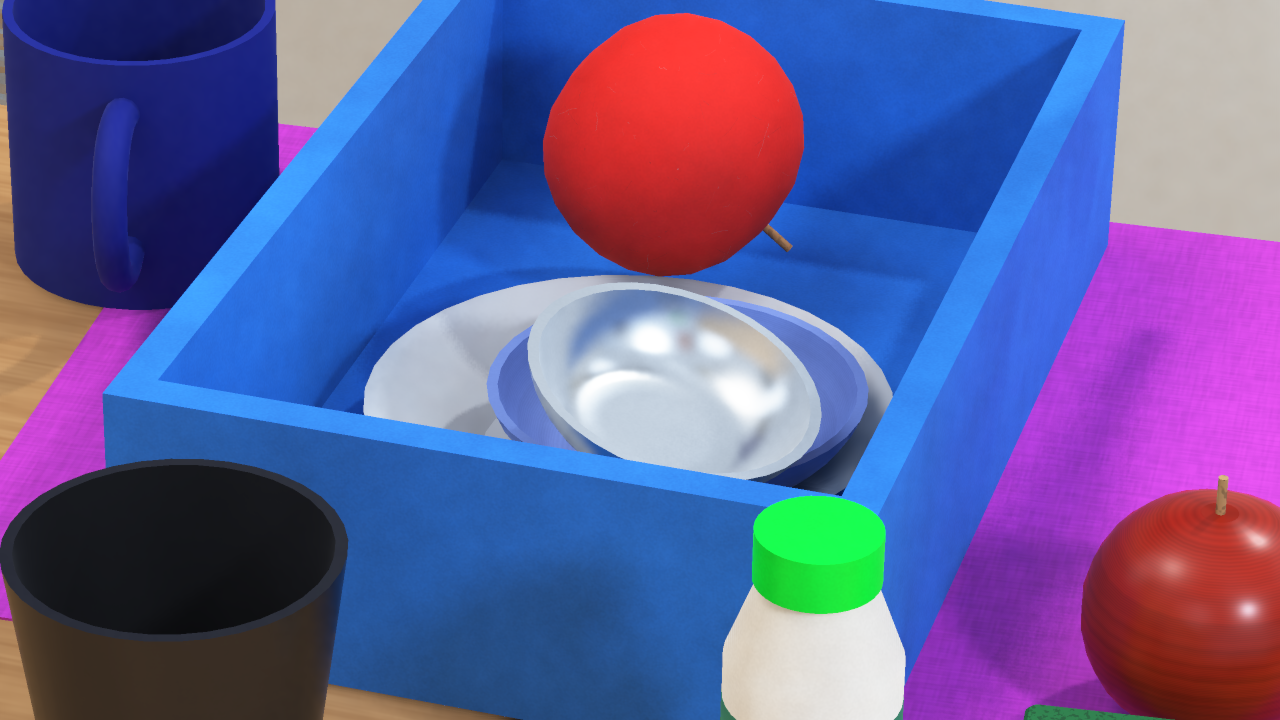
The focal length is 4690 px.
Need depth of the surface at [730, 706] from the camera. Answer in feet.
3.5 ft.
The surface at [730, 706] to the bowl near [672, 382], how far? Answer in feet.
0.6 ft.
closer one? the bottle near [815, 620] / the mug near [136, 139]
The bottle.
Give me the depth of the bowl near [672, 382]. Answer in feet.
4.1 ft.
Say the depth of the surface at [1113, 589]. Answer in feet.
3.8 ft.
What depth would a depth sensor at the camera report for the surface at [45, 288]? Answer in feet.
4.5 ft.
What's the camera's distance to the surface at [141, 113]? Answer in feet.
4.4 ft.
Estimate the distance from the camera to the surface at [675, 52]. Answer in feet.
4.3 ft.
